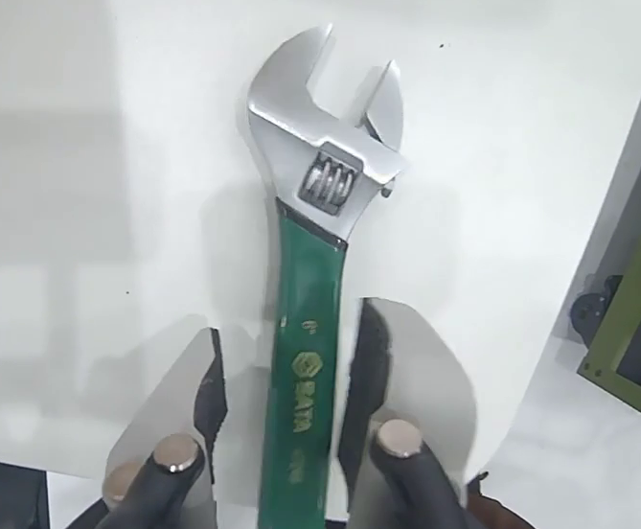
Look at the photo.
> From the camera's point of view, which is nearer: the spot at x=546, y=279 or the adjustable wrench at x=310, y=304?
the adjustable wrench at x=310, y=304
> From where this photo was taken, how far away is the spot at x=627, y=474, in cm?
about 89.5 cm
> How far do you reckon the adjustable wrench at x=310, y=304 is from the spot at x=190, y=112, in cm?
about 6.0 cm
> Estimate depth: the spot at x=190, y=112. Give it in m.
about 0.126 m
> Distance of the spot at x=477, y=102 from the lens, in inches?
about 5.2 in
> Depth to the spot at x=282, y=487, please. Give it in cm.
about 12.1 cm
